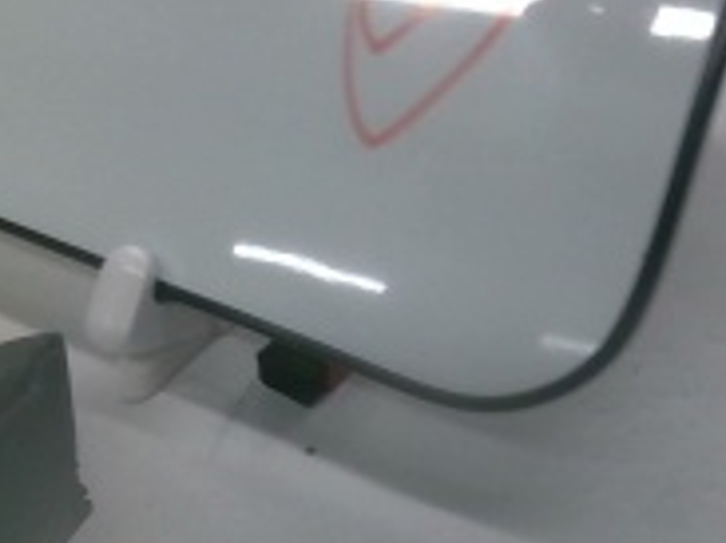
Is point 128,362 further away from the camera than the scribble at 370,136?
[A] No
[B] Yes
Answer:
[B]
